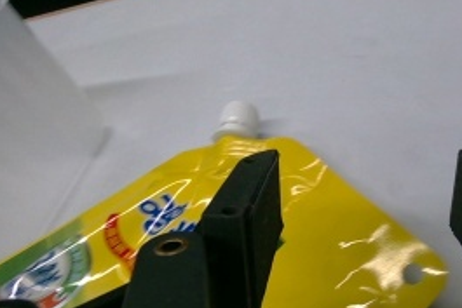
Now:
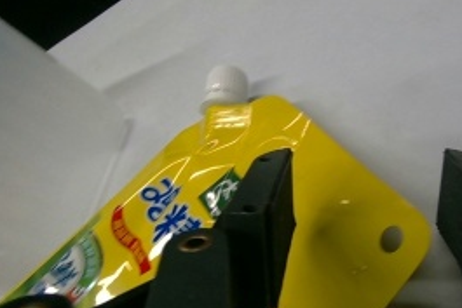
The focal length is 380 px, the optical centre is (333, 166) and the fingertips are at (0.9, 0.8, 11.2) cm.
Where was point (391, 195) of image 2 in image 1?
[407, 240]
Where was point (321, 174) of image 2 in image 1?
[339, 214]
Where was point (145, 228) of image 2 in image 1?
[140, 240]
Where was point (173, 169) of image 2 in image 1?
[175, 187]
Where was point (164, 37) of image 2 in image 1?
[155, 55]
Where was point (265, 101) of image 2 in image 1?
[281, 141]
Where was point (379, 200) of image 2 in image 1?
[397, 243]
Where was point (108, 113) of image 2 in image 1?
[90, 117]
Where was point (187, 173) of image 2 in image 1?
[196, 193]
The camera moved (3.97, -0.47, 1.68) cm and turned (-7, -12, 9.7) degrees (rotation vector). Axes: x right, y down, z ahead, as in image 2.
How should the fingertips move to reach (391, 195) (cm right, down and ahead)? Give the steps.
Same point in image 1: (407, 240)
Lens distortion: small
With the camera's turn undone = (407, 240) rotated by (7, 12, -9.7) degrees = (501, 175)
Parallax in x = 501 − 391 = 110 px
Pixels from centre = 501 − 333 = 168 px
Depth = (focal length × move right − pixels from centre × move ahead) ÷ parallax = (380 × 3.97 − 168 × 1.68) ÷ 110 = (1508.6 − 282.24) ÷ 110 = 1226.36 ÷ 110 = 11.1 cm
Right of the camera = (x − centre x) × depth ÷ focal length = (391 − 333) × 11.1 ÷ 380 = 1.7 cm
Down from the camera = (y − centre y) × depth ÷ focal length = (195 − 166) × 11.1 ÷ 380 = 0.8 cm
Offset = (right, down, depth) − fingertips = (1.7, 0.8, 11.1) − (0.9, 0.8, 11.2) = (0.8, 0.0, -0.1) cm
Between the fingers? yes
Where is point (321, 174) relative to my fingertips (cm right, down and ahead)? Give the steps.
Same point in image 1: (339, 214)
Lens distortion: small
With the camera's turn undone = (339, 214) rotated by (7, 12, -9.7) degrees = (424, 159)
Parallax in x = 424 − 321 = 103 px
Pixels from centre = 424 − 333 = 91 px
Depth = (focal length × move right − pixels from centre × move ahead) ÷ parallax = (380 × 3.97 − 91 × 1.68) ÷ 103 = (1508.6 − 152.88) ÷ 103 = 1355.72 ÷ 103 = 13.2 cm
Right of the camera = (x − centre x) × depth ÷ focal length = (321 − 333) × 13.2 ÷ 380 = -0.4 cm
Down from the camera = (y − centre y) × depth ÷ focal length = (174 − 166) × 13.2 ÷ 380 = 0.3 cm
Offset = (right, down, depth) − fingertips = (-0.4, 0.3, 13.2) − (0.9, 0.8, 11.2) = (-1.3, -0.5, 2.0) cm
Between the fingers? no
